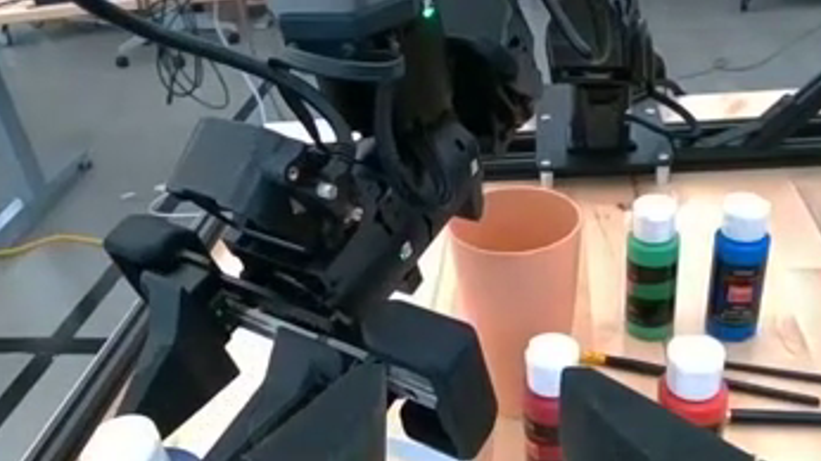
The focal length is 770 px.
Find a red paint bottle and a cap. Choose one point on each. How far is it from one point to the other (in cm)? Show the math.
Red paint bottle: pixel (694, 388), depth: about 37.3 cm
Cap: pixel (561, 348), depth: about 38.7 cm
Gap in the image plane: about 6.5 cm
Depth gap = 38.7 - 37.3 = 1.4 cm
Distance = sqrt(gap in the image plane^2 + depth gap^2) = sqrt(6.5^2 + 1.4^2) = 6.6 cm
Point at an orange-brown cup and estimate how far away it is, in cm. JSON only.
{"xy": [520, 267], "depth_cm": 44.0}
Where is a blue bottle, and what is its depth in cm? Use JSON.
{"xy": [741, 250], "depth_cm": 48.6}
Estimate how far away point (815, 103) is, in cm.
68.0
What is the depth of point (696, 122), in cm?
75.4
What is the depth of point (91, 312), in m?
2.26
